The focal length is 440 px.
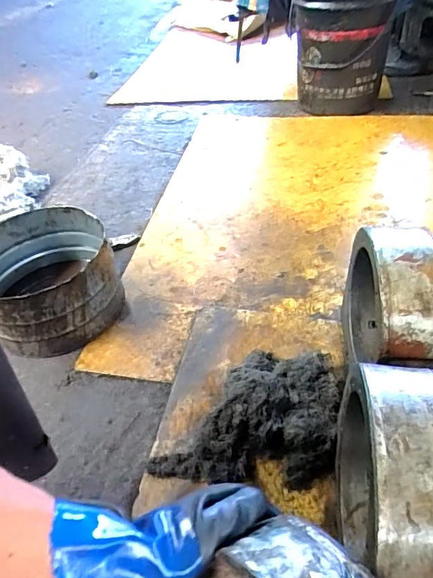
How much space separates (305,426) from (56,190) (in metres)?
0.976

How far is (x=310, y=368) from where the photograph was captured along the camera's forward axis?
2.198ft

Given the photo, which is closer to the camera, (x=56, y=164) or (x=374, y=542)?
(x=374, y=542)

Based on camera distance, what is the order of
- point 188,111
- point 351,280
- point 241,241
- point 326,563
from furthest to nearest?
point 188,111
point 241,241
point 351,280
point 326,563

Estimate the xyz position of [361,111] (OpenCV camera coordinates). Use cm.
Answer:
(45.6, -55.9, 139.4)

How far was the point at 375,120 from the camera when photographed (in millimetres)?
1339

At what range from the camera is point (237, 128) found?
1410mm

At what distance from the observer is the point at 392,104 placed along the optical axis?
1449 millimetres

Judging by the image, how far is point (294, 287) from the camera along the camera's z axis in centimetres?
87.5

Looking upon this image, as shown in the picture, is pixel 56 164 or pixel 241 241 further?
pixel 56 164

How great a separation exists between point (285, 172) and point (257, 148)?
16.5 cm

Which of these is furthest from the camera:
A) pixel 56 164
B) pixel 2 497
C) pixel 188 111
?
pixel 188 111

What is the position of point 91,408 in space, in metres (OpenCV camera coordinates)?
(-0.199, 0.188, 0.705)

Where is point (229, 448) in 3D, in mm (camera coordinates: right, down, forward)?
(17, 214, 606)

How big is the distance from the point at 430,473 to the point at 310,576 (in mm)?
125

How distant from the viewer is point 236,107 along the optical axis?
1471mm

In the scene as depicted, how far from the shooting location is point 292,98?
5.064 ft

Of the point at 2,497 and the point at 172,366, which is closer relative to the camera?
the point at 2,497

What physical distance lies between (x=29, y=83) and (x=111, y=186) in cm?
115.1

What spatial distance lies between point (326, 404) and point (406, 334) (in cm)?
17.5

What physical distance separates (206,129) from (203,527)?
126.8 cm

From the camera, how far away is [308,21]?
4.082ft

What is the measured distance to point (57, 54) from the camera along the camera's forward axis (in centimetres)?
222.8
